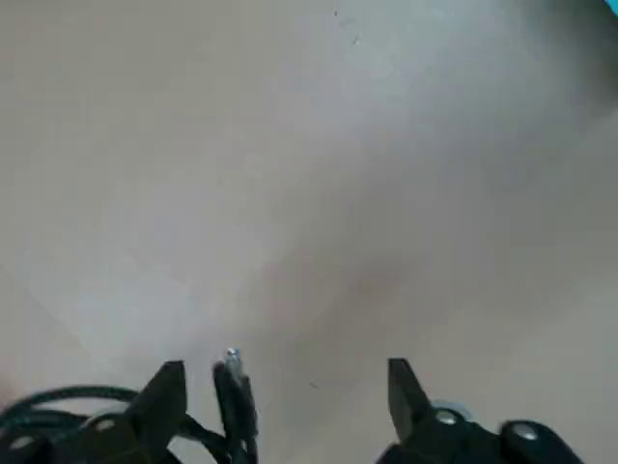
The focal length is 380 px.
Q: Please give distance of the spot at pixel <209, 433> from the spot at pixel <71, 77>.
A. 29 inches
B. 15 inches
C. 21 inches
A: B
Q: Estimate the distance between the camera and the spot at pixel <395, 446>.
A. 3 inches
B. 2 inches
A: A
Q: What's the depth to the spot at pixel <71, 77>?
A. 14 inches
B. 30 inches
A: A
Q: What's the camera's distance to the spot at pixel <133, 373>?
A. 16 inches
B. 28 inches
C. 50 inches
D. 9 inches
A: A
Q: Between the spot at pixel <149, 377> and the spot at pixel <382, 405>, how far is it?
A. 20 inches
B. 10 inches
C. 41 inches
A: B
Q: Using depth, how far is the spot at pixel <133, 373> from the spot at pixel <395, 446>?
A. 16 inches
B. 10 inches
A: A
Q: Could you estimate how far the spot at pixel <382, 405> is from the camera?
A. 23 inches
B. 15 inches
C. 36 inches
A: B
